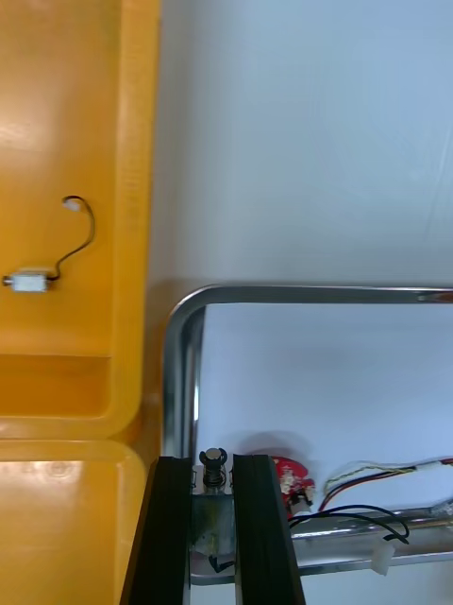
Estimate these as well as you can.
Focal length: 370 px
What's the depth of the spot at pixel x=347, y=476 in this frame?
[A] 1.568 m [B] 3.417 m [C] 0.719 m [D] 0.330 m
D
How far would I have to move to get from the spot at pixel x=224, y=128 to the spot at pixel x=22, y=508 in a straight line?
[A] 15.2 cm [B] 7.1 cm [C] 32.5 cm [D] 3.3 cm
C
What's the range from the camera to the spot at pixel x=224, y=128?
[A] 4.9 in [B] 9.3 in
B
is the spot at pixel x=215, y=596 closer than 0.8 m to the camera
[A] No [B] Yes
B
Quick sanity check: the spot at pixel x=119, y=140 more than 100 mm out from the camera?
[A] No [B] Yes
B
